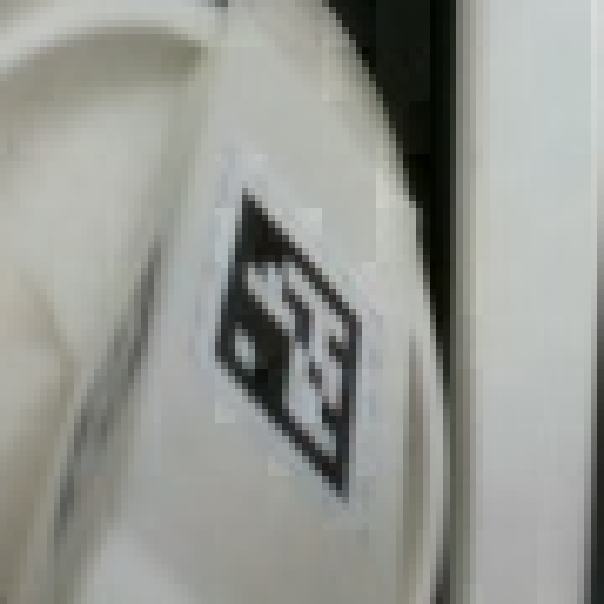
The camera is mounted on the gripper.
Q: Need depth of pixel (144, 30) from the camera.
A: 167mm
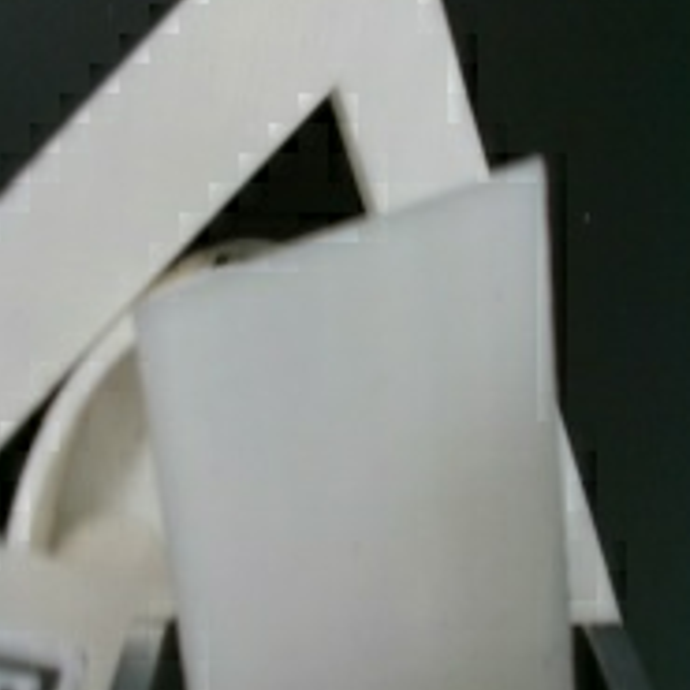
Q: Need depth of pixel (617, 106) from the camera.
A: 145mm
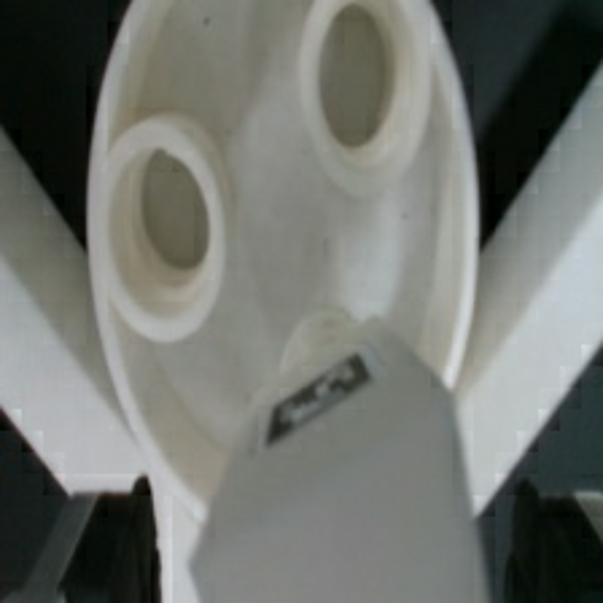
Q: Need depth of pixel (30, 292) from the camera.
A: 112mm
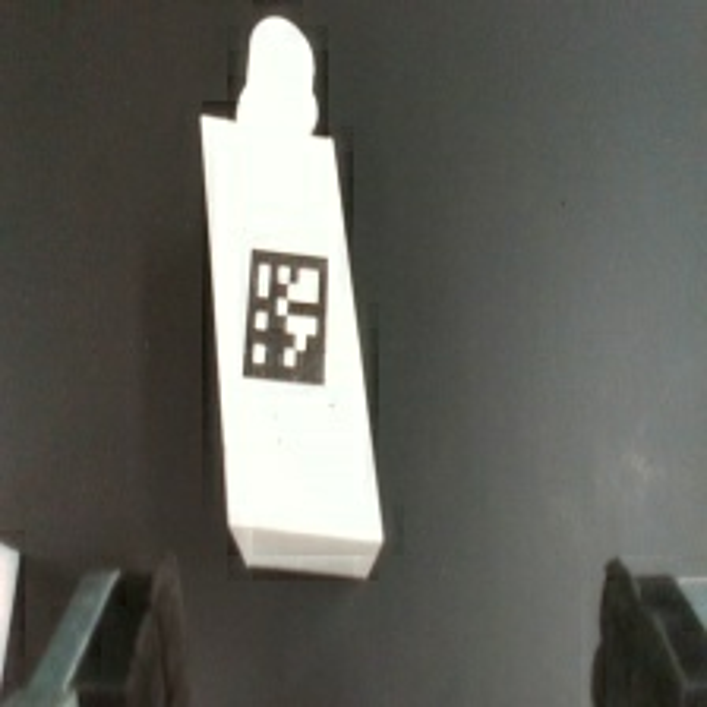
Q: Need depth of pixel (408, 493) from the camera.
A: 152mm
